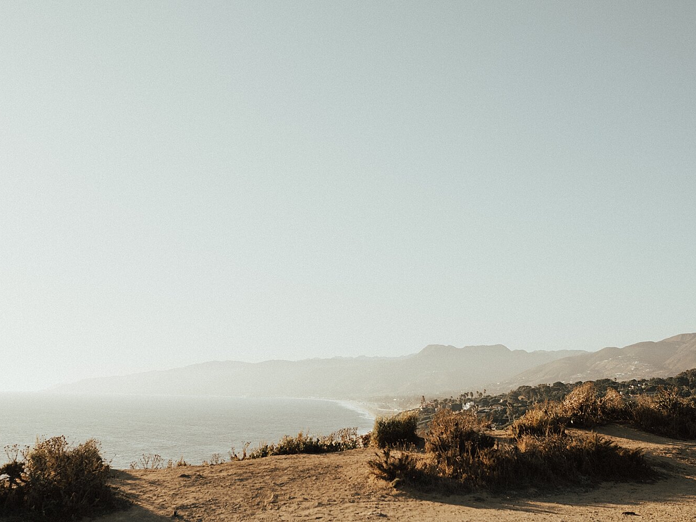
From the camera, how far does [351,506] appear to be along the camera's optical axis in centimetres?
913

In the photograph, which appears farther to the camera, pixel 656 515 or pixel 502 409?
pixel 502 409

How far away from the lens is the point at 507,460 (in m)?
11.0

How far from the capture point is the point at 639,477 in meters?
11.3

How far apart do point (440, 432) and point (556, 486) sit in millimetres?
2894

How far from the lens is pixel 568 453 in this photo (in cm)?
1165

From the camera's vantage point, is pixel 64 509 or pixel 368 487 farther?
pixel 368 487

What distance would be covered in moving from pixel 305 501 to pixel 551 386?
5758cm

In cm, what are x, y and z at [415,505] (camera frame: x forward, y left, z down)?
(920, -136, 492)

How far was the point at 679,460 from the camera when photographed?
12918 mm

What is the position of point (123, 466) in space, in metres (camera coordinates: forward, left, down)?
(40.85, 19.98, 18.32)

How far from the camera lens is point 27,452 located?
9.36 m

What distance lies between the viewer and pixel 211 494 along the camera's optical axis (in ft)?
32.5

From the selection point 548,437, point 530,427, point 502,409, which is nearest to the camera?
point 548,437

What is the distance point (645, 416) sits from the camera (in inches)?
657

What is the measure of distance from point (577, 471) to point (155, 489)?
10.0 m

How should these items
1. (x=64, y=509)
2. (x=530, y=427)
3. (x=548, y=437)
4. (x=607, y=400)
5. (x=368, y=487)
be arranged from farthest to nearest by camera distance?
(x=607, y=400), (x=530, y=427), (x=548, y=437), (x=368, y=487), (x=64, y=509)

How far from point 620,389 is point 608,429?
28.0 metres

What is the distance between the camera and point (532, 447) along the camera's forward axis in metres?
11.6

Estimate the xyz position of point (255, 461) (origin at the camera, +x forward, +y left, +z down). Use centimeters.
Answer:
(1339, 269, 588)

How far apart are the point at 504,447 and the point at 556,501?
2336 mm

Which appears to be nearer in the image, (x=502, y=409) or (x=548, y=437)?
(x=548, y=437)

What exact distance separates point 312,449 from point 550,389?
148 feet
